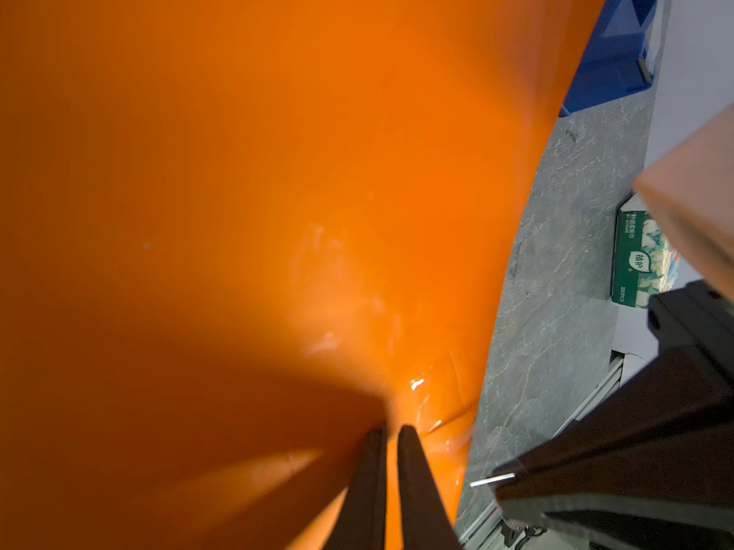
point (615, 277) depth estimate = 43.0 cm
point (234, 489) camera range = 7.4 cm
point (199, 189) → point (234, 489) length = 6.3 cm
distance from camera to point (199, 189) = 5.1 cm
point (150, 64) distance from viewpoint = 4.6 cm
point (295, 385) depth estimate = 7.7 cm
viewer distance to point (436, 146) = 7.2 cm
